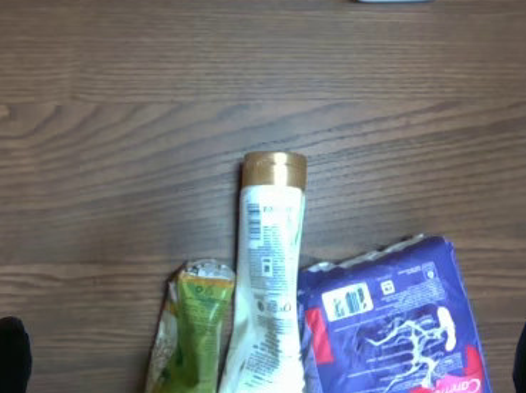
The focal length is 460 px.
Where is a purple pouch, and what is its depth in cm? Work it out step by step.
Location: (394, 356)
Edge pixels: (304, 363), (474, 322)
Size in pixels = √((474 - 304)² + (363 - 322)²) = 175 px
Actual size ≈ 12.2 cm
Distance = focal length × actual size / size in pixels = 460 × 12.2 / 175 = 32.1 cm
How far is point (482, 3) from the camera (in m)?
0.43
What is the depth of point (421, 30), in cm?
41.4
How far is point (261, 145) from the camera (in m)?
0.38
